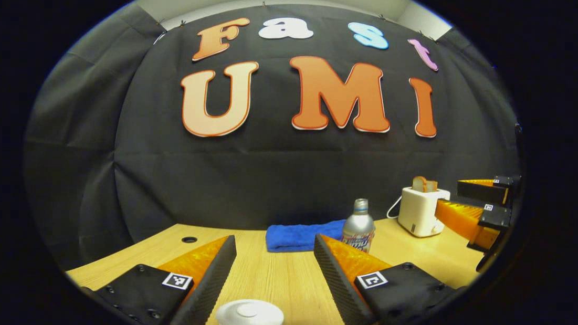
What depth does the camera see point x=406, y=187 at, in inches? 23.1 inches
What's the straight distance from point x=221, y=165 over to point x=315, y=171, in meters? 0.343 meters
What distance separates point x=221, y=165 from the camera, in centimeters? 58.3 centimeters
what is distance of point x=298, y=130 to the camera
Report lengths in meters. 0.570 meters
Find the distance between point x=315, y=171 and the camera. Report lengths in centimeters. 58.6 centimeters
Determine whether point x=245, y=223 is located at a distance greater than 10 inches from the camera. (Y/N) Y
